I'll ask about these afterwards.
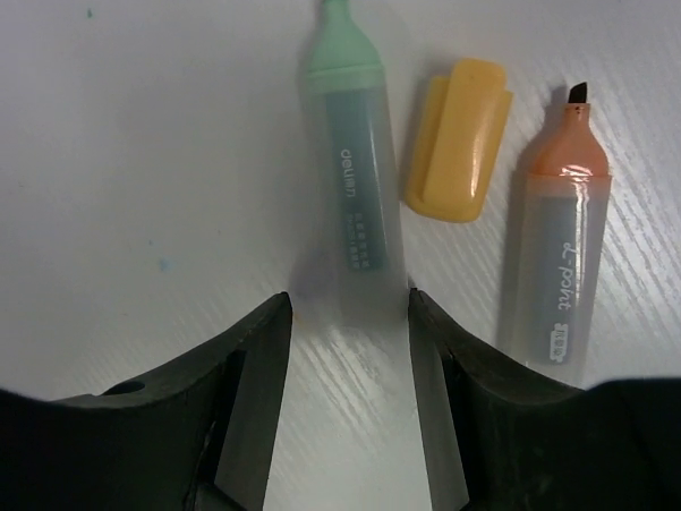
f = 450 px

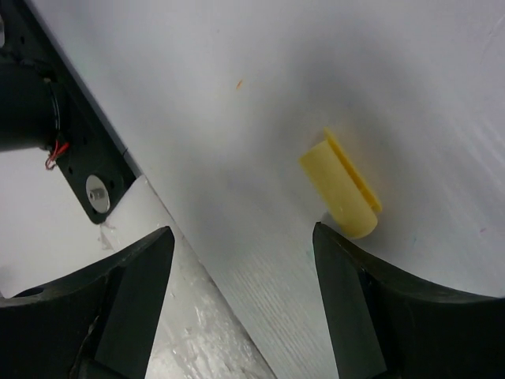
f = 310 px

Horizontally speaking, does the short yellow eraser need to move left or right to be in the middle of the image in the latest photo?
Left.
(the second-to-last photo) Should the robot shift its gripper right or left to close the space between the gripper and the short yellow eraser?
Right.
